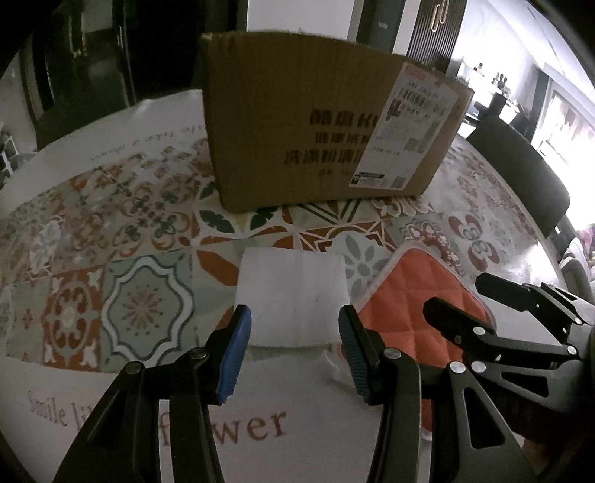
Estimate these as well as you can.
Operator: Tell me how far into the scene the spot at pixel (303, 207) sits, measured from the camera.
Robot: Roughly 0.217 m.
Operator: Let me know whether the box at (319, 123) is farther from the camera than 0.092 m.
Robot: Yes
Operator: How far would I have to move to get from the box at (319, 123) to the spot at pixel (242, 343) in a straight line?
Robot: Best guess: 0.146 m.
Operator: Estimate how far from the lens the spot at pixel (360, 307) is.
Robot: The depth is 0.164 m.
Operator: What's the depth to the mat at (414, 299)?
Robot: The depth is 0.171 m.
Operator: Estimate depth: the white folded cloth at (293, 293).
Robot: Depth: 0.167 m.
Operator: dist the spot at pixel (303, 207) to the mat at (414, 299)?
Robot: approx 0.132 m
